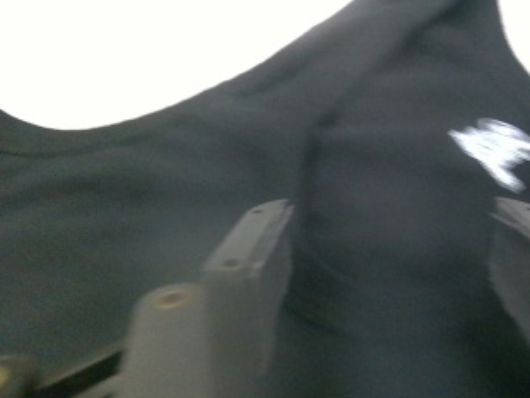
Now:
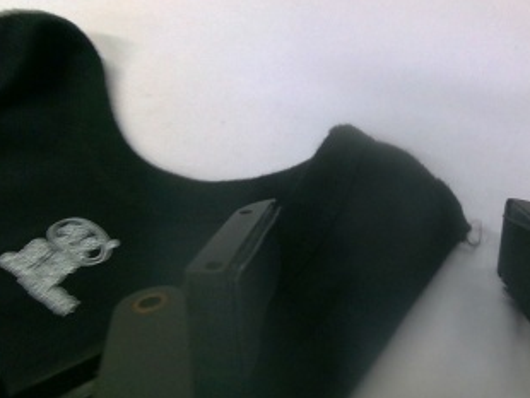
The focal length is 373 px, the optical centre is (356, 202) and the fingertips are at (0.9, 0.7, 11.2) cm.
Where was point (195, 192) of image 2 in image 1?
out of view
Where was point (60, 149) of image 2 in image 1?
[473, 63]
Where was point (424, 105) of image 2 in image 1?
out of view
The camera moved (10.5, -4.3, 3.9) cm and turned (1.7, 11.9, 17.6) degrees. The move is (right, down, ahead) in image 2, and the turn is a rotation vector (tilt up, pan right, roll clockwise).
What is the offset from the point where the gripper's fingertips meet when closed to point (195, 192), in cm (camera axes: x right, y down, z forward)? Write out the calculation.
Same point in image 1: out of view, so can't triangulate
Estimated depth ≈ 12.5 cm
Right of the camera = (x - centre x) * depth / focal length = (195 - 356) * 12.5 / 373 = -5.4 cm
Down from the camera = (y - centre y) * depth / focal length = (192 - 202) * 12.5 / 373 = -0.3 cm
Offset = (right, down, depth) - fingertips = (-5.4, -0.3, 12.5) - (0.9, 0.7, 11.2) = (-6.3, -1.0, 1.3) cm
Is that point where the fingertips would close? no
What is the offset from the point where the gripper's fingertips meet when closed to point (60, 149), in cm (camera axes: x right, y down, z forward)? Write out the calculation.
Same point in image 1: (473, 63)
Lens distortion: small
Without the rotation = (473, 63) rotated by (-1.7, -11.9, -17.6) degrees = (349, 63)
Shift in x = 349 - 60 = 289 px
Pixels from centre = 349 - 356 = -7 px
Depth = (focal length * move right - pixels from centre * move ahead) / shift = (373 * 10.5 - (-7) * 3.9) / 289 = (3916.5 - (-27.3)) / 289 = 3943.8 / 289 = 13.6 cm
Right of the camera = (x - centre x) * depth / focal length = (60 - 356) * 13.6 / 373 = -10.8 cm
Down from the camera = (y - centre y) * depth / focal length = (149 - 202) * 13.6 / 373 = -1.9 cm
Offset = (right, down, depth) - fingertips = (-10.8, -1.9, 13.6) - (0.9, 0.7, 11.2) = (-11.7, -2.6, 2.4) cm
Is that point where the fingertips would close? no
